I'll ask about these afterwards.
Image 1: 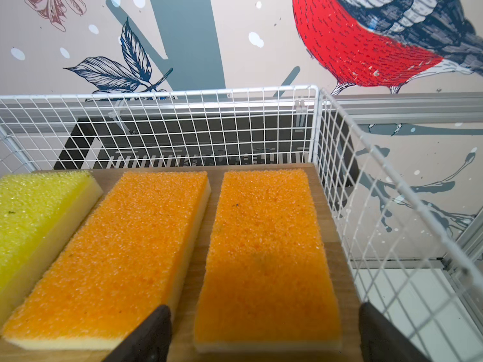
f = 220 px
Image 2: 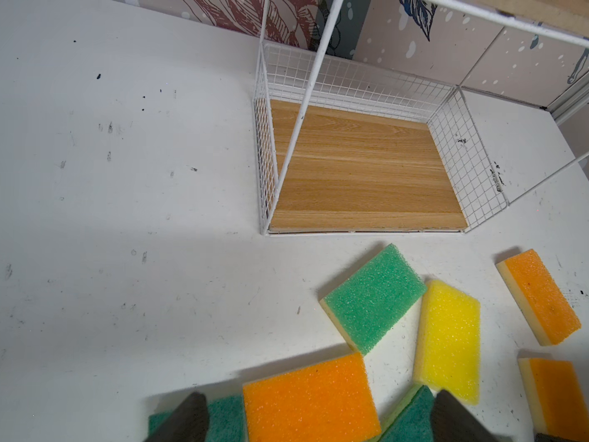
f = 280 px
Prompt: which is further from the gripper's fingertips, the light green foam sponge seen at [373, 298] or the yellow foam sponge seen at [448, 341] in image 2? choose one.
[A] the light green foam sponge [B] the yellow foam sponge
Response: B

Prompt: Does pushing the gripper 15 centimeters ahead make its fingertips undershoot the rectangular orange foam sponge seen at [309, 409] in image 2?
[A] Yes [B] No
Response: B

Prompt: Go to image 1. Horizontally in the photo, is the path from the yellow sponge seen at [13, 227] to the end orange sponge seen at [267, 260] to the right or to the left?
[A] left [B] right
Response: B

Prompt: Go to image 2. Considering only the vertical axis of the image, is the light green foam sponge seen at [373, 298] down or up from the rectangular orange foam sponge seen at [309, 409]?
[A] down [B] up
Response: B

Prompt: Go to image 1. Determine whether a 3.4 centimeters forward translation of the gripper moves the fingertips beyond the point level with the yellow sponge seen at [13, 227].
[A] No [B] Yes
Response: A

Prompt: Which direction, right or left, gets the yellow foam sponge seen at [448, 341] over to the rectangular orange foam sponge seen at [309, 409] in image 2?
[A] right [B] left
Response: B

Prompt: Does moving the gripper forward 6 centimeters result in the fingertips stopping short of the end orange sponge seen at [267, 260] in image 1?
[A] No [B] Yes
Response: A

